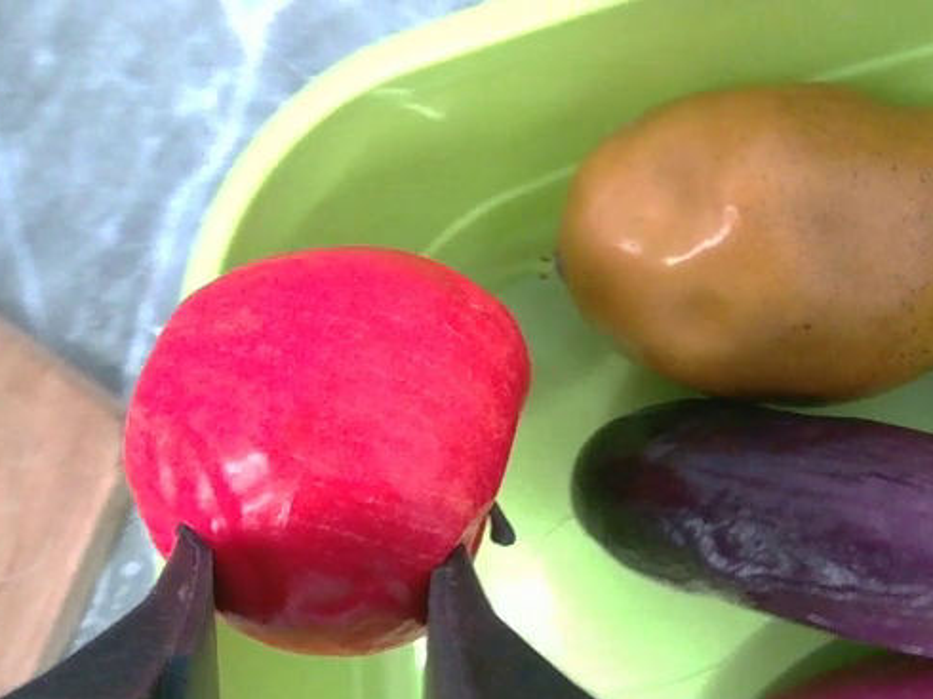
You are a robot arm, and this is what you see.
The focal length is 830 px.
For the red apple at (328, 395), the width is 6 cm.
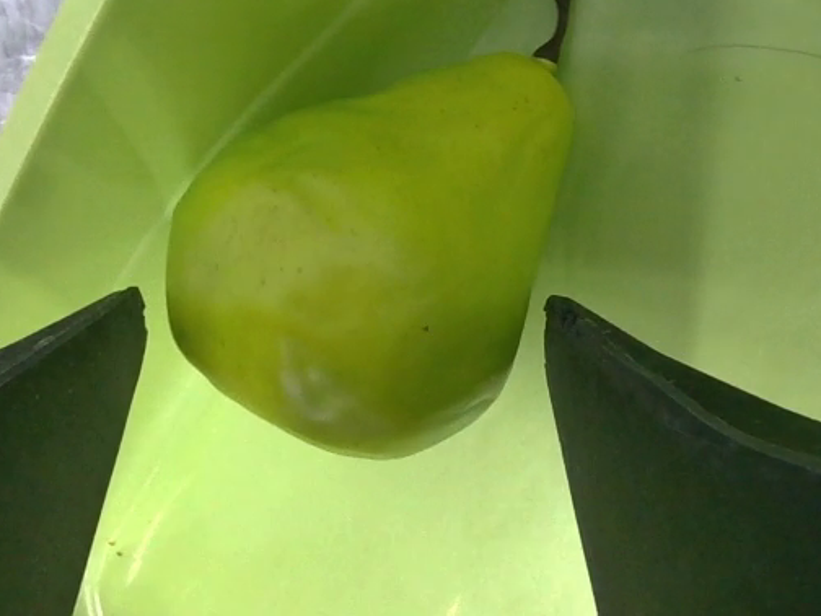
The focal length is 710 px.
For the pear at (357, 237), the width is 8 cm.
